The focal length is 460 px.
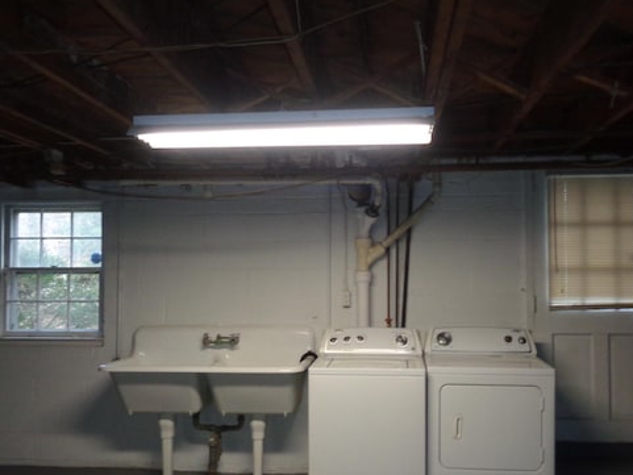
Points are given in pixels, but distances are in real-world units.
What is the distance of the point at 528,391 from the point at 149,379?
2201mm

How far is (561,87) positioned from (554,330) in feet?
5.25

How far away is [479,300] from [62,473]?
3122 mm

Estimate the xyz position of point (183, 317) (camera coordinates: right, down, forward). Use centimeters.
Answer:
(-94, 58, 329)

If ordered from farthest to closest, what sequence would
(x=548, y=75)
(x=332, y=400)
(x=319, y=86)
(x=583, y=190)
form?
(x=583, y=190) > (x=332, y=400) > (x=319, y=86) > (x=548, y=75)

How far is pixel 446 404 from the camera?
239 cm

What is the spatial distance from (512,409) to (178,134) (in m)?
2.14

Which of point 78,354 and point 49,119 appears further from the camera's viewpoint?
point 78,354

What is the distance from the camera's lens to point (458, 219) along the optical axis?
10.2 ft

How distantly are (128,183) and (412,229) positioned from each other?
1968 millimetres

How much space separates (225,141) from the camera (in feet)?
6.74

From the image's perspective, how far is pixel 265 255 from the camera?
129 inches

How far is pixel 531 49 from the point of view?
1.88 m

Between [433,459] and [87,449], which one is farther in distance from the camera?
[87,449]

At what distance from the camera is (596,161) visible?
2.87 meters

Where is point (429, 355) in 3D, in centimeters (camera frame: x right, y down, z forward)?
(70, 73, 273)

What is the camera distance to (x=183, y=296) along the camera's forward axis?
3.32m

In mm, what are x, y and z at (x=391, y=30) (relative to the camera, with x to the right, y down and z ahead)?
(303, -818, 1858)

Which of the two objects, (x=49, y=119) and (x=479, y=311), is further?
(x=479, y=311)

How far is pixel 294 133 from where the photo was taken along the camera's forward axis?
1.95 m

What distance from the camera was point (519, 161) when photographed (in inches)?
117

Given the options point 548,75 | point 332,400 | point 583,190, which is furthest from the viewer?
point 583,190

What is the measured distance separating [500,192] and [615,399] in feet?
5.16
